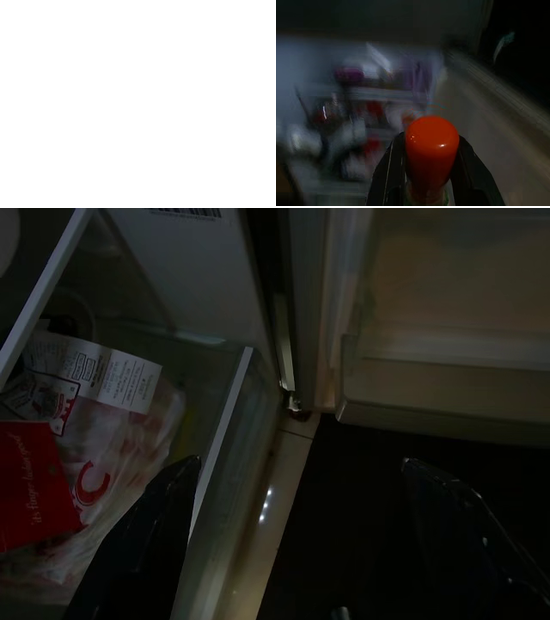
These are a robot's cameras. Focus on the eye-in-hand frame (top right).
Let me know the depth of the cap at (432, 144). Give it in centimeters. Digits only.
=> 7.1
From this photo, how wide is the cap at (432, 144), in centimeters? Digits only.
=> 2.1
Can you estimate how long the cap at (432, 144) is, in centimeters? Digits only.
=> 3.6
